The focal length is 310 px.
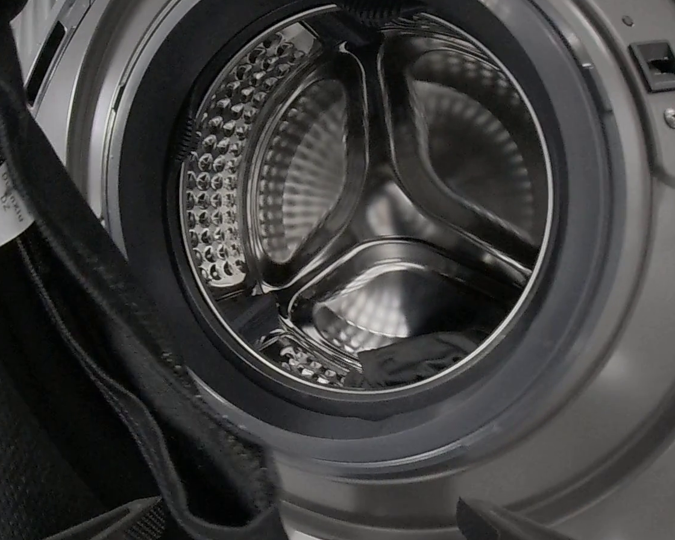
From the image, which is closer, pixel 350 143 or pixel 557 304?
pixel 557 304

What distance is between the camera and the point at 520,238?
377 mm

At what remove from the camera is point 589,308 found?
108mm

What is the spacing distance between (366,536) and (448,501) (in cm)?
7.1

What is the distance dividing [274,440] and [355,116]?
16.15 inches

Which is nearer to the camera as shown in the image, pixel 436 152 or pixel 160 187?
pixel 160 187

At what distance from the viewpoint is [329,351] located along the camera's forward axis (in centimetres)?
47.6

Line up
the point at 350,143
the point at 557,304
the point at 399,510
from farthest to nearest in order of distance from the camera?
the point at 350,143 > the point at 399,510 > the point at 557,304

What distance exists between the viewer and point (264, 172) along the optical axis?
51.4cm

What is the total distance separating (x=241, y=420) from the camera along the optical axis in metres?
0.20

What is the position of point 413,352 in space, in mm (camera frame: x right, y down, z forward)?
(64, 67, 254)

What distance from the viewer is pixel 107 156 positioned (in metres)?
0.21

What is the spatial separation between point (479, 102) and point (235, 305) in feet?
1.40

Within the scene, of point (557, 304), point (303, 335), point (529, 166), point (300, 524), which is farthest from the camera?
point (303, 335)

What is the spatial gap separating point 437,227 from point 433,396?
0.857 feet

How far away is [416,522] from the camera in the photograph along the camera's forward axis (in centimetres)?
15.4

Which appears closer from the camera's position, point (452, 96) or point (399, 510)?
point (399, 510)

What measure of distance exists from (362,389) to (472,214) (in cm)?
26.5

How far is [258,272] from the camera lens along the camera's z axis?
54.0 cm

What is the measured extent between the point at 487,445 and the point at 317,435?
105 mm

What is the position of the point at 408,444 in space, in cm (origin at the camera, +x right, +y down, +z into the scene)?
(4.0, 9.1, 14.9)

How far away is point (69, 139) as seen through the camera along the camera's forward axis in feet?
0.75

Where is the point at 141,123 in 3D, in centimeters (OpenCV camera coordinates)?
(-14.3, -11.9, 20.8)
